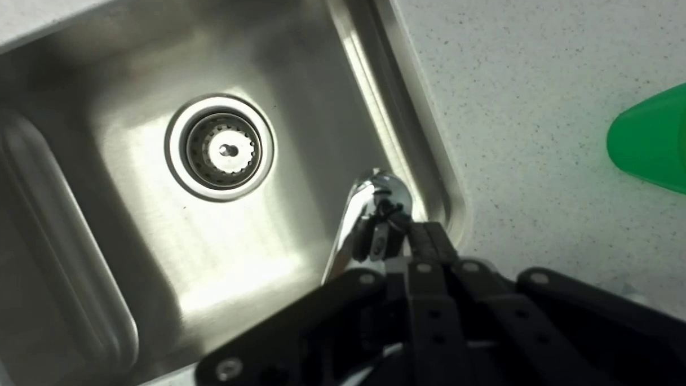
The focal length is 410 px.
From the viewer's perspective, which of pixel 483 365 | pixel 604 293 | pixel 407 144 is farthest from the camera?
pixel 407 144

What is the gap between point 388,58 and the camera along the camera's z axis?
40.7cm

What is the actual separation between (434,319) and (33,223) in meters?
0.464

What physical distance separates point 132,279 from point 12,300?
11.1 cm

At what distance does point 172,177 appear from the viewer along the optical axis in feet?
1.519

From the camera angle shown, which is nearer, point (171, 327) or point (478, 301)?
point (478, 301)

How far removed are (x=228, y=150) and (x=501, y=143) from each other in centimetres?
30.2

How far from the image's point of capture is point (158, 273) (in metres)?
0.463

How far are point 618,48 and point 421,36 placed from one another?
0.474ft

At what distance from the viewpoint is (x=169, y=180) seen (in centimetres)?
46.3

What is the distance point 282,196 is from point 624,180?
0.322 meters

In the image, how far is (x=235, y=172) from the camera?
0.477m

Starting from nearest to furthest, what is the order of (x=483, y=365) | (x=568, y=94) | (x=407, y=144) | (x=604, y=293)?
(x=483, y=365), (x=604, y=293), (x=568, y=94), (x=407, y=144)

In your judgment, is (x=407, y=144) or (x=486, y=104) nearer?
(x=486, y=104)

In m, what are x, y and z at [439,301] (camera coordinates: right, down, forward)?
(0.024, 0.027, 0.102)

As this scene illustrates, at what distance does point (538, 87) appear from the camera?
303 millimetres

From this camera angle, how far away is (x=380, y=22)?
1.314 feet

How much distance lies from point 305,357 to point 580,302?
0.238ft

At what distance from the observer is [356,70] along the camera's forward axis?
1.423 ft

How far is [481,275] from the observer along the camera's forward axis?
12.3cm

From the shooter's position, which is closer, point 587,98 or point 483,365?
point 483,365

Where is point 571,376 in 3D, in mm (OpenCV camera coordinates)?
(42, 33, 75)

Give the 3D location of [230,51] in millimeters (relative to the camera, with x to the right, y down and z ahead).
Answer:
(-119, -151, 443)
